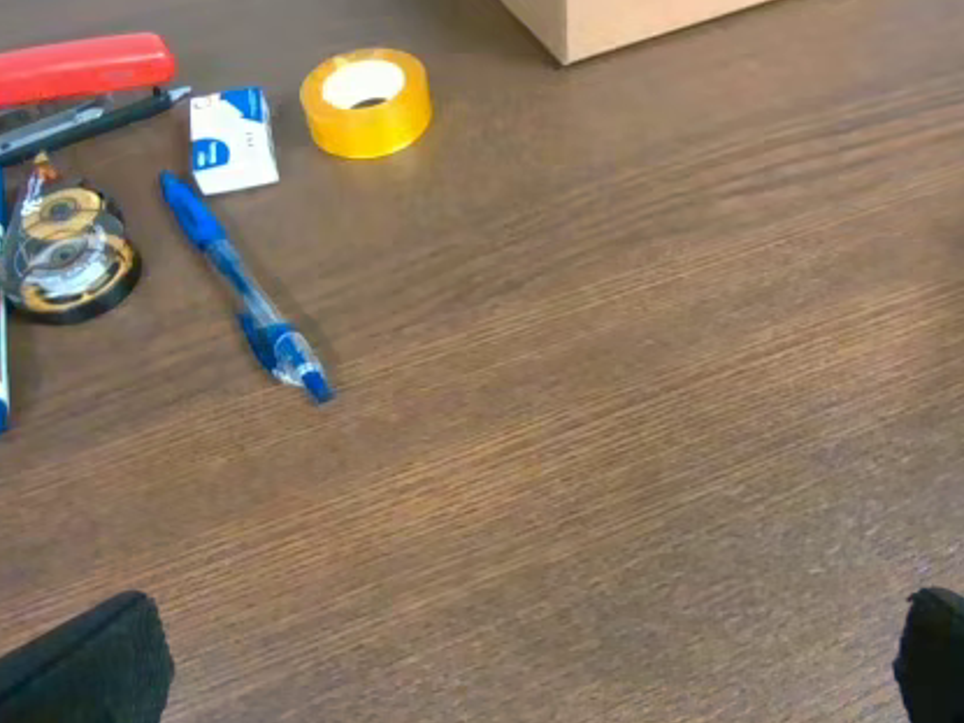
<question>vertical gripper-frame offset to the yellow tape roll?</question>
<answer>Up by 30 mm.</answer>
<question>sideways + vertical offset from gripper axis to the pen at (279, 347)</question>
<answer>Left by 88 mm, down by 35 mm.</answer>
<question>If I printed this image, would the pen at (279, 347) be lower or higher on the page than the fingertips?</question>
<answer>Higher.</answer>
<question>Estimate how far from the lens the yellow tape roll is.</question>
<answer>Around 319 mm.</answer>
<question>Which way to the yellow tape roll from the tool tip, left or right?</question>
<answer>Left.</answer>
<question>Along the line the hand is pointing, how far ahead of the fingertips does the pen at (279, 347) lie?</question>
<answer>Around 159 mm.</answer>
